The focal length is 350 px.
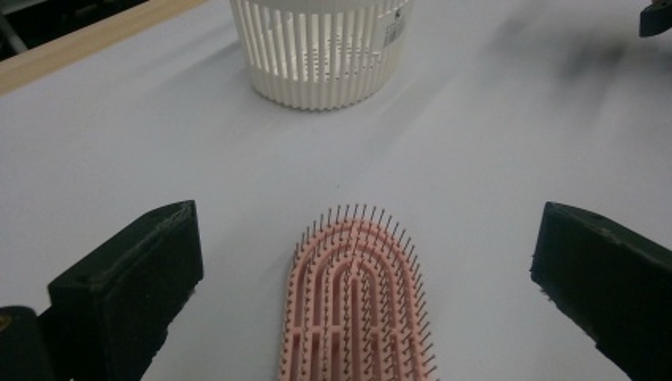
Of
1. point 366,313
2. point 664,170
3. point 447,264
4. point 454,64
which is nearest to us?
point 366,313

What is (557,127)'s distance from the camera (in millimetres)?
286

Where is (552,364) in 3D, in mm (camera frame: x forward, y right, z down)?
(175, 111, 89)

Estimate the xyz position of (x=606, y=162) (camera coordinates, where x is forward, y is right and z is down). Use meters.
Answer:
(0.264, 0.209, -0.022)

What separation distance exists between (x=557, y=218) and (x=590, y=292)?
1.7 centimetres

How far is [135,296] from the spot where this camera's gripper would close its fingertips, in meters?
0.070

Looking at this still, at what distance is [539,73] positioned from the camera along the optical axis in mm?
332

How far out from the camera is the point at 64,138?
0.254 metres

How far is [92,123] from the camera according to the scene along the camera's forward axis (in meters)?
0.265

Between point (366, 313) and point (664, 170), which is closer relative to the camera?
point (366, 313)

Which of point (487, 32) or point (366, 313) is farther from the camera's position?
point (487, 32)

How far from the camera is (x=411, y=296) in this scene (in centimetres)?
18.4

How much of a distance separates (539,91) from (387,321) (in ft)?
0.877

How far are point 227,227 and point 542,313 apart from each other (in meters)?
0.191

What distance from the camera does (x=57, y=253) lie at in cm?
19.9

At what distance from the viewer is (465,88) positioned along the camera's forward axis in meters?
0.313

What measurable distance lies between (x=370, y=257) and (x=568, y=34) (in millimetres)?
373

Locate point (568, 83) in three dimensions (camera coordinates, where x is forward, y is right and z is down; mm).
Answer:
(324, 220, -102)

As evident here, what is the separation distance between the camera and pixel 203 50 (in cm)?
33.2

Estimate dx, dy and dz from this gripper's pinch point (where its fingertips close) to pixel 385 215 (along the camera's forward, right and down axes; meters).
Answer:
(0.112, 0.023, 0.008)

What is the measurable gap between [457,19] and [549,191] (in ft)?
0.804

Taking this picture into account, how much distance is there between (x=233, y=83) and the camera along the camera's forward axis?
0.302 metres

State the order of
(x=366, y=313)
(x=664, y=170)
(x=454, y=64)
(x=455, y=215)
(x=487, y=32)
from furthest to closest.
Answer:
(x=487, y=32)
(x=454, y=64)
(x=664, y=170)
(x=455, y=215)
(x=366, y=313)

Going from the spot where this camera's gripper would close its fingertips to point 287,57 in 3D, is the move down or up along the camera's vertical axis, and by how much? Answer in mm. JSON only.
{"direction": "up", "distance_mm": 101}

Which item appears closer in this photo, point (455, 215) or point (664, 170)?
point (455, 215)

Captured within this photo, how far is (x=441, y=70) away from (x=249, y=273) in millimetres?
257

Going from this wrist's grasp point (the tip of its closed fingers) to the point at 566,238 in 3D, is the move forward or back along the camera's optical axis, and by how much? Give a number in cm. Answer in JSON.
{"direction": "back", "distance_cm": 3.4}
